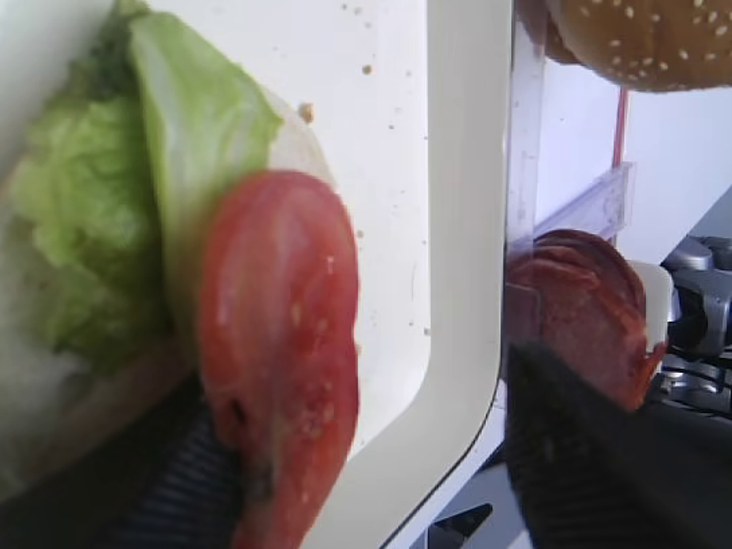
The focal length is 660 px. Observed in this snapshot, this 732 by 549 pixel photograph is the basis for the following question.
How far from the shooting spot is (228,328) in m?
0.103

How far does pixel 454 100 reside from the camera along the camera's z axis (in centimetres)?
19.7

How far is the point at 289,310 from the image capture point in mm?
113

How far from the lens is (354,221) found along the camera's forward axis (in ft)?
0.612

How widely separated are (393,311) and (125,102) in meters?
0.125

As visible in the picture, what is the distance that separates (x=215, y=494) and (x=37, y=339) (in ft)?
0.127

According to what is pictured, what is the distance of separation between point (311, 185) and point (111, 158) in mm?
33

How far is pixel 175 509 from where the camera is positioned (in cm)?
8.0

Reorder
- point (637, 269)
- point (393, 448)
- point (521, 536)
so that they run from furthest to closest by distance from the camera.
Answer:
1. point (521, 536)
2. point (637, 269)
3. point (393, 448)

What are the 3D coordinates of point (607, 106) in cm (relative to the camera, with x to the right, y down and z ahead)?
(12.2, -8.4, 32.7)

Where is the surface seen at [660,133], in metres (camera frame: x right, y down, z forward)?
(0.184, -0.088, 0.408)

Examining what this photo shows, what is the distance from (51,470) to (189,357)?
0.028 meters

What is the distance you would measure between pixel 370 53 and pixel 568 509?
12.6cm

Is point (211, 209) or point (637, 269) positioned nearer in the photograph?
point (211, 209)

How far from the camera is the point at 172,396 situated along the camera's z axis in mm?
97

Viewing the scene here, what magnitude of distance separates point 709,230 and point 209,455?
139.4 centimetres

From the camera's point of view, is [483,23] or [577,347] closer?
[483,23]

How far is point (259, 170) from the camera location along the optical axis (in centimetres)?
11.4

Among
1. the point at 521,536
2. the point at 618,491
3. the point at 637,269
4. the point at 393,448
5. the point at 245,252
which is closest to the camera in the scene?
the point at 618,491

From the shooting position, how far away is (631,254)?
0.422 meters

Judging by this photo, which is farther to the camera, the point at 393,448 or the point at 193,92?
the point at 393,448

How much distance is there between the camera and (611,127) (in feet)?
1.106

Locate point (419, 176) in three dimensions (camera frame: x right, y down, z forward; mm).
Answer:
(17, -31, 206)
